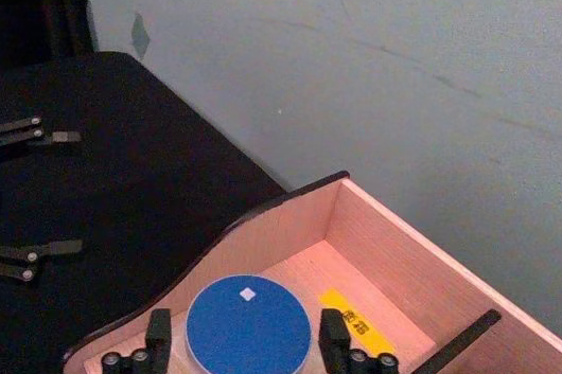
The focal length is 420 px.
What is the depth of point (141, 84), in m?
0.634
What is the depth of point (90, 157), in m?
0.492
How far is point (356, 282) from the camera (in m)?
0.264
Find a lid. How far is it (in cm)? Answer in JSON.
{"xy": [247, 331], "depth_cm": 15.4}
